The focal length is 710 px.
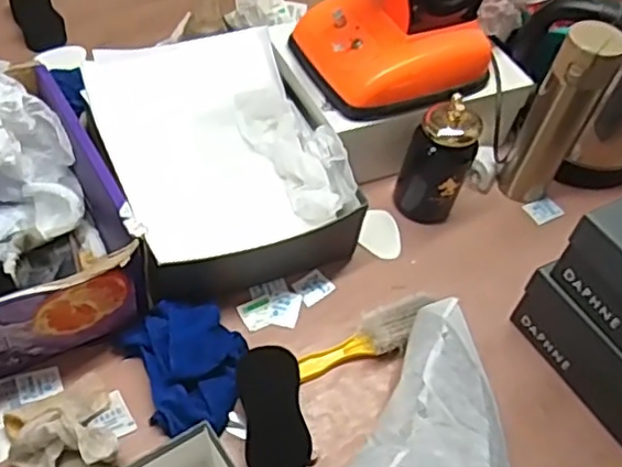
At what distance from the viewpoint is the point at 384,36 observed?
0.882m

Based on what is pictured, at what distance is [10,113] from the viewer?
2.384 ft

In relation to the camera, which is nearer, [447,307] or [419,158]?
[447,307]

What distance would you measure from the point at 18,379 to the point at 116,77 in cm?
39.2

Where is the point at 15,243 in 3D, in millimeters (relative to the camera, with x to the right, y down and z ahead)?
(-332, 11, 771)

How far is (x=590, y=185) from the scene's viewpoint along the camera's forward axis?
1.041 m

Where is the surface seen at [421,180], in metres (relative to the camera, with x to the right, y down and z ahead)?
(0.137, -0.067, 0.918)

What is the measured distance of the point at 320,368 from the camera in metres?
0.796

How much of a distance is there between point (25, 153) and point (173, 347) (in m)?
0.288

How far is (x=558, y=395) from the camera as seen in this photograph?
803 millimetres

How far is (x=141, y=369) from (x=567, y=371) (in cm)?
46.6

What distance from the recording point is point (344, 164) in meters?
0.841

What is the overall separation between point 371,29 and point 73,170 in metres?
0.398

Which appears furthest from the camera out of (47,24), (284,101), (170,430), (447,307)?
(47,24)

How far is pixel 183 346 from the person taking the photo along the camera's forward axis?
2.388 feet

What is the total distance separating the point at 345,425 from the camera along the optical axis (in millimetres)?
747

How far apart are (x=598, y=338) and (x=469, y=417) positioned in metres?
0.190

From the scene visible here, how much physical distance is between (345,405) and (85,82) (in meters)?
0.498

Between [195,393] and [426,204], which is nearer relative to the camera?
[195,393]

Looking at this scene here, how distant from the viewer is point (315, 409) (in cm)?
75.2

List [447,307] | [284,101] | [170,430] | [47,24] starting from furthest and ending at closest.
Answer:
[47,24], [284,101], [447,307], [170,430]

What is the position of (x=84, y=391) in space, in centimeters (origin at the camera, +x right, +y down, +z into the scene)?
(-23.3, 16.2, 70.4)

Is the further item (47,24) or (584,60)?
(47,24)
